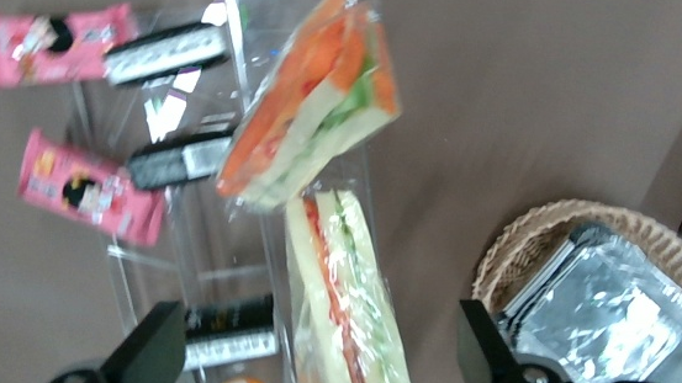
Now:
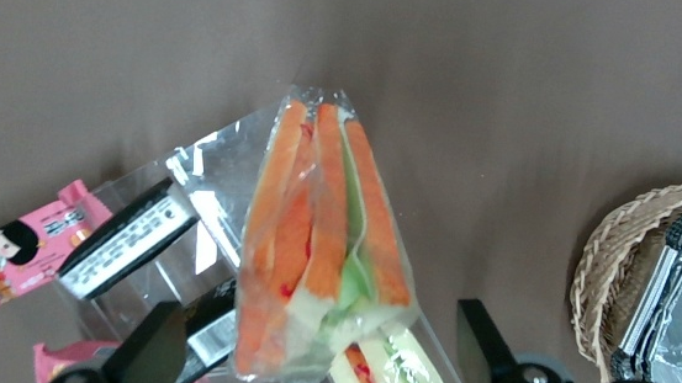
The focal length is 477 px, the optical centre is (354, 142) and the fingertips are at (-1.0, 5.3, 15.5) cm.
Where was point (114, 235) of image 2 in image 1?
[158, 43]
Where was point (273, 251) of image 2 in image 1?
[310, 53]
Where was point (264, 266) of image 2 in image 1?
[301, 62]
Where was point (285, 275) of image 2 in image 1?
[312, 73]
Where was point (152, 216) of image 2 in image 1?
[194, 39]
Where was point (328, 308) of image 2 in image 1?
[336, 103]
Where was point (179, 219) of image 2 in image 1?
[214, 49]
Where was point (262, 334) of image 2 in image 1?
[266, 130]
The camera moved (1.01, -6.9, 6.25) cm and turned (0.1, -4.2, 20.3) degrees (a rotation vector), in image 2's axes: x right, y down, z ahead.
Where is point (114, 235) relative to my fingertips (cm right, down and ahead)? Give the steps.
In image 1: (158, 43)
Lens distortion: small
Without the rotation = (158, 43) rotated by (-0.1, 4.2, -20.3) degrees = (176, 113)
Disparity in y = 113 - 235 = -122 px
Pixels from centre = 113 - 142 = -29 px
Depth = (focal length * move down - pixels from centre * move ahead) / disparity = (477 * (-6.9) - (-29) * 6.25) / (-122) = (-3291.3 - (-181.25)) / (-122) = -3110.05 / (-122) = 25.5 cm
Right of the camera ~ -13.0 cm
Down from the camera ~ 5.1 cm
Offset = (right, down, depth) - fingertips = (-13.0, 5.1, 25.5) - (-1.0, 5.3, 15.5) = (-12.0, -0.2, 10.0) cm
Between the fingers? no
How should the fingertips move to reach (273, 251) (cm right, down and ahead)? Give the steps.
In image 1: (310, 53)
Lens distortion: small
Without the rotation = (310, 53) rotated by (-0.1, 4.2, -20.3) degrees = (317, 69)
Disparity in y = 69 - 251 = -182 px
Pixels from centre = 69 - 142 = -73 px
Depth = (focal length * move down - pixels from centre * move ahead) / disparity = (477 * (-6.9) - (-73) * 6.25) / (-182) = (-3291.3 - (-456.25)) / (-182) = -2835.05 / (-182) = 15.6 cm
Right of the camera = (x - centre x) * depth / focal length = (273 - 354) * 15.6 / 477 = -2.6 cm
Down from the camera = (y - centre y) * depth / focal length = (251 - 142) * 15.6 / 477 = 3.6 cm
Offset = (right, down, depth) - fingertips = (-2.6, 3.6, 15.6) - (-1.0, 5.3, 15.5) = (-1.6, -1.7, 0.1) cm
Between the fingers? maybe
